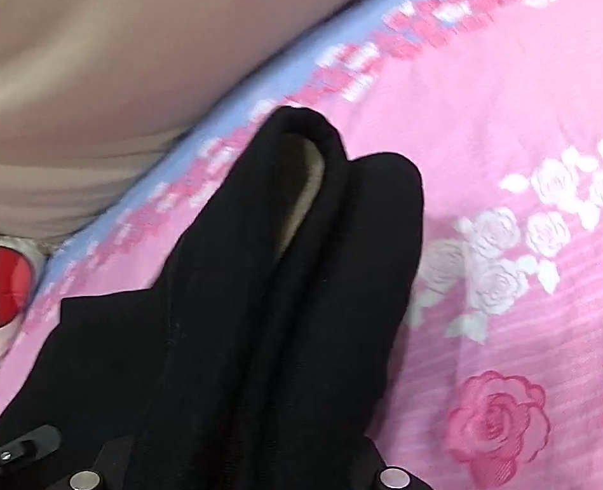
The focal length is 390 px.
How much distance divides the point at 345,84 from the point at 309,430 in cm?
32.2

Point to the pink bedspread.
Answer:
(585, 135)

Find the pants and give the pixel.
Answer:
(286,294)

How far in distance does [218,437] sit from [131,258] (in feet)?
1.31

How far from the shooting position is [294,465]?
75mm

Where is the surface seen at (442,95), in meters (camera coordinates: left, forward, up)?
(-0.096, 0.240, 0.102)

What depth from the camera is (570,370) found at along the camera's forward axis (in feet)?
0.33

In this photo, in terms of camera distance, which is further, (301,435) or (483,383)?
(483,383)

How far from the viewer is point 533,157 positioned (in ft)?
0.54

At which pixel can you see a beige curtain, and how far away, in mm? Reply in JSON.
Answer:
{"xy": [13, 40], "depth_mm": 333}

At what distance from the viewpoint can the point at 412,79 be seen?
0.904ft

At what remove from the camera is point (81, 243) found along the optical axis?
0.69 meters

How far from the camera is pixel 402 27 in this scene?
0.34 m

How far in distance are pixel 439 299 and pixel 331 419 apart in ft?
0.28

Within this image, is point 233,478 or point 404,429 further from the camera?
point 404,429

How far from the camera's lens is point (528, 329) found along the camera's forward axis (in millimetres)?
120

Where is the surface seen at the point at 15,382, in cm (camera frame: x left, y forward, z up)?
(47.5, 50.1, -21.7)

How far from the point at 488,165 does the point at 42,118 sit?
0.52m

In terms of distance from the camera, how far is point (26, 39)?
337 millimetres

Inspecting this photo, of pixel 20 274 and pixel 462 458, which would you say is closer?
pixel 462 458
